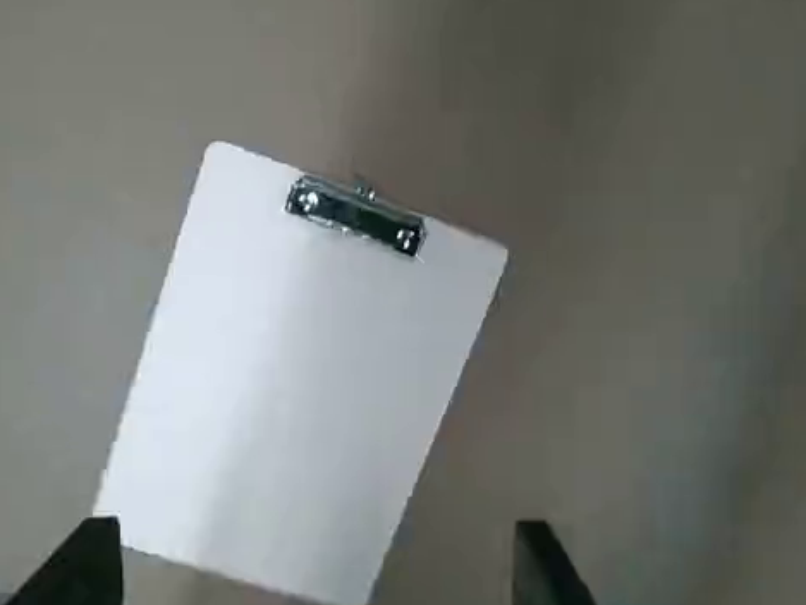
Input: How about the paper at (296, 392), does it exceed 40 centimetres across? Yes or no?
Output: no
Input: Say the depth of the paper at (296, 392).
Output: 19.2 inches
